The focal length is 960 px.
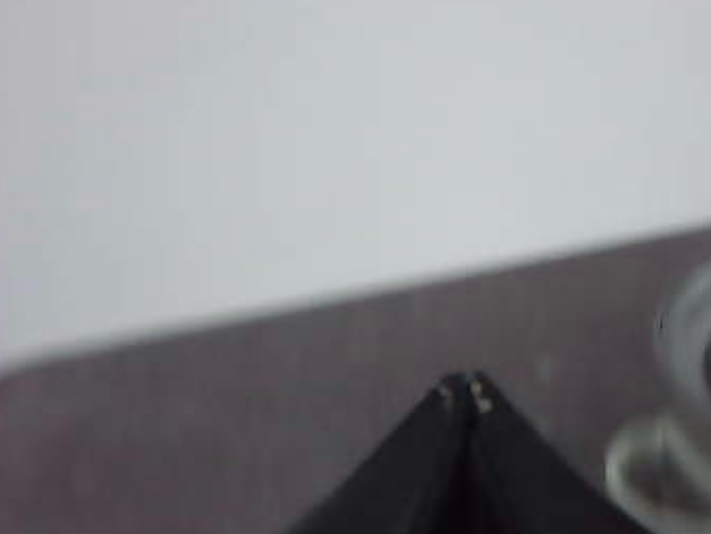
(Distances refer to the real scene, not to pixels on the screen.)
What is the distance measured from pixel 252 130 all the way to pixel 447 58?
170 millimetres

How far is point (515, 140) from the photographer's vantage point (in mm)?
803

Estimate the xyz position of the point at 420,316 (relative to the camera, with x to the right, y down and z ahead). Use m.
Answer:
(0.052, 0.040, 0.773)

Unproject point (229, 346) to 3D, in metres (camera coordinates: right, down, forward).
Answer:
(-0.100, 0.064, 0.798)

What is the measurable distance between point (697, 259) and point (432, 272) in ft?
0.743

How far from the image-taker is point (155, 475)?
2.095 ft

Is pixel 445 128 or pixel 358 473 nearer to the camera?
pixel 358 473

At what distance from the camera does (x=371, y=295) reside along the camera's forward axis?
832 mm

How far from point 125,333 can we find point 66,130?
181 mm

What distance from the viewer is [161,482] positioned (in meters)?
0.629

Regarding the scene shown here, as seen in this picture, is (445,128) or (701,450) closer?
(701,450)

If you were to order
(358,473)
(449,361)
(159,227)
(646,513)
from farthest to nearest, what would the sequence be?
1. (159,227)
2. (449,361)
3. (646,513)
4. (358,473)

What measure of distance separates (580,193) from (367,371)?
0.869 ft

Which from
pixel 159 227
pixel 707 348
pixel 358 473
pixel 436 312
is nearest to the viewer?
pixel 358 473

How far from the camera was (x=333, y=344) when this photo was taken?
75.6 cm

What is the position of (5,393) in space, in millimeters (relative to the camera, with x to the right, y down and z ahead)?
(-272, 98, 801)

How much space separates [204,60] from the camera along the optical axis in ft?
2.529

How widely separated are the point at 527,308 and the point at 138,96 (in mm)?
351

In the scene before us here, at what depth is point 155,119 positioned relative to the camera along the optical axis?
788 mm

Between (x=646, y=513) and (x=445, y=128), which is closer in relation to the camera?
(x=646, y=513)

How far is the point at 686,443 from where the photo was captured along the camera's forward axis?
1.059ft

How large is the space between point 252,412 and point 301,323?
13.8 centimetres

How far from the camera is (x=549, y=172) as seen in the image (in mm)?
816
